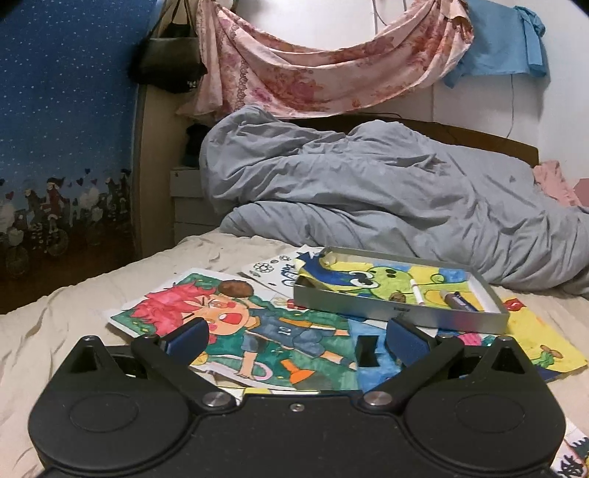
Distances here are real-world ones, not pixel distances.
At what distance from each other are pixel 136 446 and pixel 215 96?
1.340m

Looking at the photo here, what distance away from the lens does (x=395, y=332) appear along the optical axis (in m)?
0.127

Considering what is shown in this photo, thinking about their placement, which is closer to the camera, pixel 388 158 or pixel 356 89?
pixel 388 158

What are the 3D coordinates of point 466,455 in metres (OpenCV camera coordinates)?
(0.033, 0.039, 0.035)

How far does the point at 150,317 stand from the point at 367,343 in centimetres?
28.3

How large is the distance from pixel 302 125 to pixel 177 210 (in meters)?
0.742

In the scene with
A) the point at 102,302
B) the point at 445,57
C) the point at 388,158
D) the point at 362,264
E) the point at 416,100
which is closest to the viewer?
the point at 102,302

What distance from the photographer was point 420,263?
587 millimetres

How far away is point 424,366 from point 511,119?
5.623 feet

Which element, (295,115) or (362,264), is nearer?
(362,264)

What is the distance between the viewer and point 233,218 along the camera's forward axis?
0.825m

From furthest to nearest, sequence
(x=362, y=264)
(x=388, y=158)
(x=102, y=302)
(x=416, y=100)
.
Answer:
(x=416, y=100), (x=388, y=158), (x=362, y=264), (x=102, y=302)

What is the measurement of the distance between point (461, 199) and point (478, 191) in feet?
0.357

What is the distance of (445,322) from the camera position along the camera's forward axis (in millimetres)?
356

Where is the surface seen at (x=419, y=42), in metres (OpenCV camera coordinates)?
(0.626, -1.099, 1.010)

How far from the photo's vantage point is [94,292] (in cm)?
37.3

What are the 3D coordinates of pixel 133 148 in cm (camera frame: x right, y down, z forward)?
(-70.1, -44.9, 95.4)

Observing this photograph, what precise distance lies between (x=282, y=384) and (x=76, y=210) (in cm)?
91.7

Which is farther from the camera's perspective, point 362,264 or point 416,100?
point 416,100

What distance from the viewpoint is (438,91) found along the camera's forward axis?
3.888 ft

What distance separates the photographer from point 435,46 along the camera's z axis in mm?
1000

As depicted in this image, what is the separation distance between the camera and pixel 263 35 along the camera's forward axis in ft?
3.481

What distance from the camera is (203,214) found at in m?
1.218
